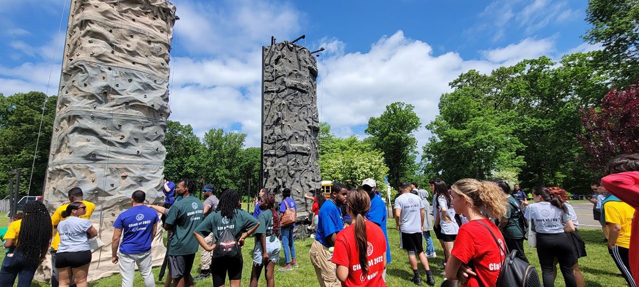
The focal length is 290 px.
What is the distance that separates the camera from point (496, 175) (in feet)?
91.7

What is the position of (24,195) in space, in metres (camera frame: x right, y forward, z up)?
(-29.63, 29.38, -5.19)

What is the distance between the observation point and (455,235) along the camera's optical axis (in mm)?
5652

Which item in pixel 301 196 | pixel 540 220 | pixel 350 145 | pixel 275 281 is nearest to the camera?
pixel 540 220

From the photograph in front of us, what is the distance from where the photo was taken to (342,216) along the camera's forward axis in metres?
5.00

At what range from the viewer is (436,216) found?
19.1 ft

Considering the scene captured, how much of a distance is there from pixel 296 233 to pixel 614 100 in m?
11.6

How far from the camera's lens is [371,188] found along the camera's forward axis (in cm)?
489

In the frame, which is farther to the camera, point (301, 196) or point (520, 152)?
point (520, 152)

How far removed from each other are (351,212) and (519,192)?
8.49 metres

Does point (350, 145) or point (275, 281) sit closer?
point (275, 281)

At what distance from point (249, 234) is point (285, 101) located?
741cm

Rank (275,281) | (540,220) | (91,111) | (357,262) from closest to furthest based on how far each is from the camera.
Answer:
(357,262), (540,220), (275,281), (91,111)

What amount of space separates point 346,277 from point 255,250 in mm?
2478

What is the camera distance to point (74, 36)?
7277mm

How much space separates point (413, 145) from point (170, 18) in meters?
30.6

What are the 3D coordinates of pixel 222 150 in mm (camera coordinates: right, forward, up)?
(-14681, 44188, -1019)

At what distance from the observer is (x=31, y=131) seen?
2667 centimetres

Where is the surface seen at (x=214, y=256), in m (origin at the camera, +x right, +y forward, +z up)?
(-1.38, 3.83, -1.49)

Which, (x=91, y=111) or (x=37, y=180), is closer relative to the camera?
(x=91, y=111)

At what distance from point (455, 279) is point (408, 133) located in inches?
1329

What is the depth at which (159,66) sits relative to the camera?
8.03 metres

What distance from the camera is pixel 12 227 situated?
4.03 m
